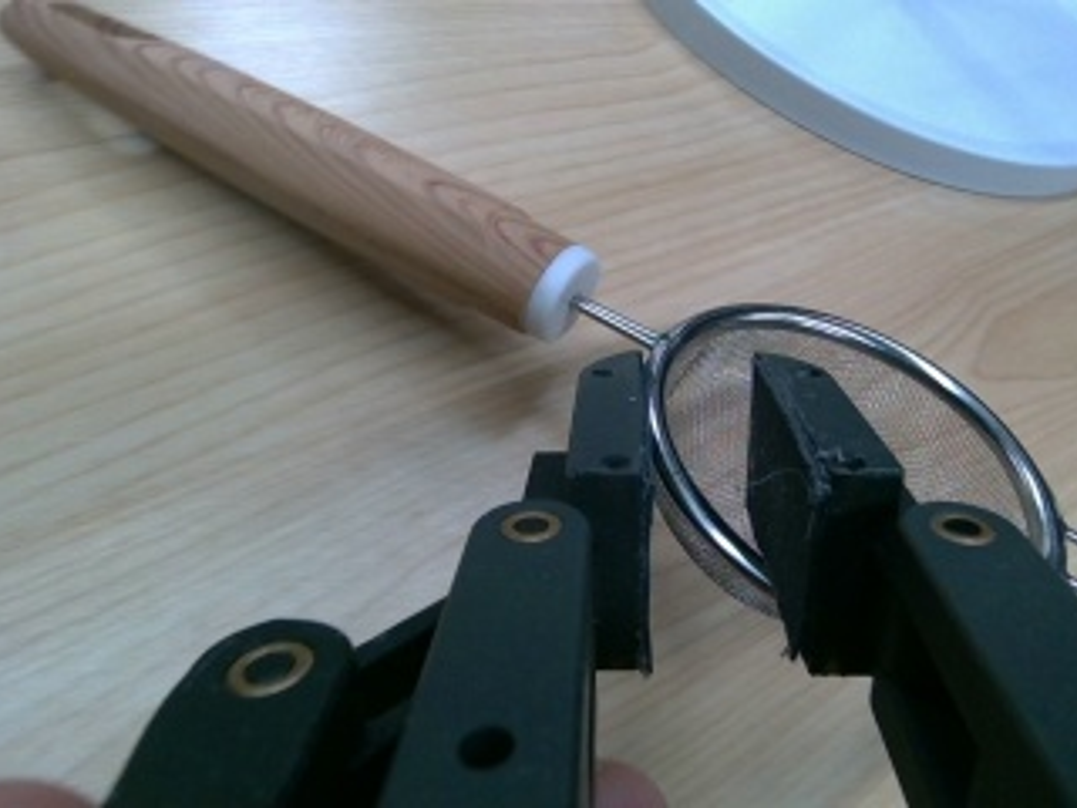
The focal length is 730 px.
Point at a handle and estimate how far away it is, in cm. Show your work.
Location: (445, 240)
Endpoints: (270, 205), (318, 108)
Apparent size = sqrt((318 - 270)**2 + (205 - 108)**2) = 108 px
Real size ~ 1.9 cm
Depth = focal length * real size / apparent size = 730 * 1.9 / 108 = 12.8 cm
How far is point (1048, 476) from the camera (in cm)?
16.5
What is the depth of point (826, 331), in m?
0.13
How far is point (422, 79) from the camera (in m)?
0.18
